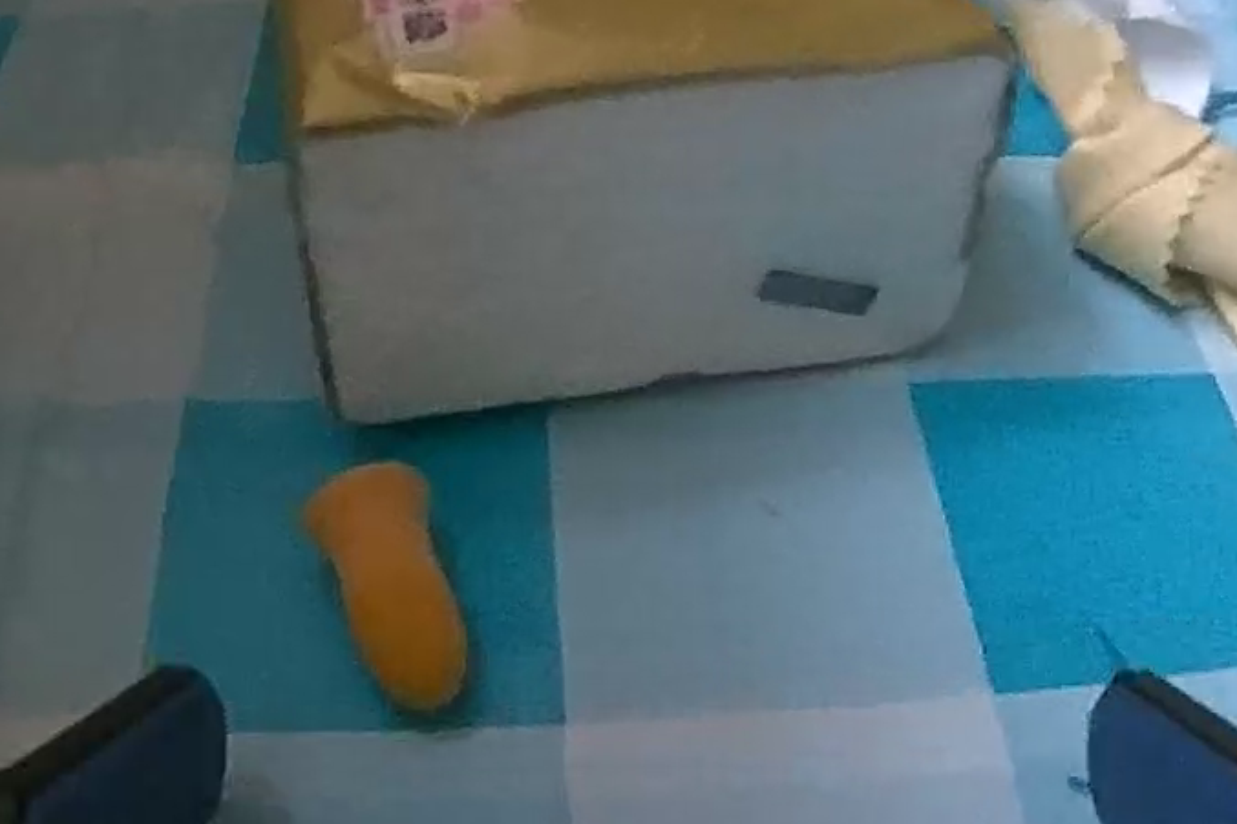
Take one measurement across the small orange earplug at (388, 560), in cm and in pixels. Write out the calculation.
Physical size ≈ 3.2 cm
Endpoints: (349, 471), (451, 701)
Apparent size = √((451 − 349)² + (701 − 471)²) = 252 px
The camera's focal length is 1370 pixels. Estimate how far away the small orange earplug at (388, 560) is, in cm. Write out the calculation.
Depth = focal length × physical size ÷ apparent size = 1370 × 3.2 ÷ 252 = 17.4 cm
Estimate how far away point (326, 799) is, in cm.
15.2
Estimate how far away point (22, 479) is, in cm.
18.0
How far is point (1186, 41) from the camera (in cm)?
25.9
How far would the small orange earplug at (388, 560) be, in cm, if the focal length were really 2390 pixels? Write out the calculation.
Depth = focal length × physical size ÷ apparent size = 2390 × 3.2 ÷ 252 = 30.3 cm
